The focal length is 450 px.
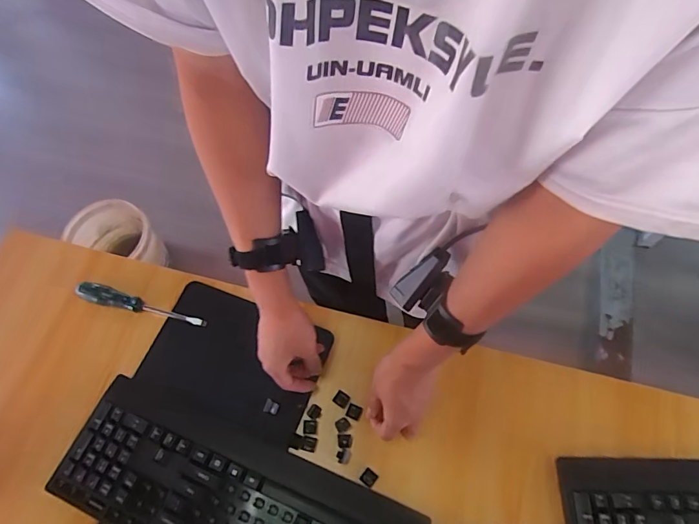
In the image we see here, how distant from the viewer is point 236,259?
491 millimetres

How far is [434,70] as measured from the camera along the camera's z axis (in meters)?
0.267

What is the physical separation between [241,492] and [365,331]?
0.248 metres

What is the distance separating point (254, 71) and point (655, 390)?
59.2cm

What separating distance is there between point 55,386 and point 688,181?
73.2 centimetres

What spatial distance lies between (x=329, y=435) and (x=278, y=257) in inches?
9.64

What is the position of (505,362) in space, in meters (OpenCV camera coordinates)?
(0.204, 0.132, 0.594)

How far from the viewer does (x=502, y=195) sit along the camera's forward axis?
0.335 meters

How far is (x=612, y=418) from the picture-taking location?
1.833ft

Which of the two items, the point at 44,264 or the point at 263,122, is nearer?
the point at 263,122

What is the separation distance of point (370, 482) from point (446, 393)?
0.471ft

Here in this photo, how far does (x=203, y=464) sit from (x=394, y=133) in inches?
17.90

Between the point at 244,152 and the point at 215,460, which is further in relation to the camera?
the point at 215,460

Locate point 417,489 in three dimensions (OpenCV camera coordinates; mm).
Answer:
(80, 269, 537)

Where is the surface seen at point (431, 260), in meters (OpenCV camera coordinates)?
(0.082, -0.002, 0.452)

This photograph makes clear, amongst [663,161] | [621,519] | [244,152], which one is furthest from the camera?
[621,519]

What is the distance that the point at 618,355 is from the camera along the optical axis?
122.9cm

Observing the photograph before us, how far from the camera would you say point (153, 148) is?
6.588 feet

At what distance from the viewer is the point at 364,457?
559 mm

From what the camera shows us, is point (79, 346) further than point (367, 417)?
Yes

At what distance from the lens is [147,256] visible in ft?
4.167

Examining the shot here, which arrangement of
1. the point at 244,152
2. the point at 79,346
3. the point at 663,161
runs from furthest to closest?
the point at 79,346
the point at 244,152
the point at 663,161

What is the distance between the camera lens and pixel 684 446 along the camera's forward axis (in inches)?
21.20
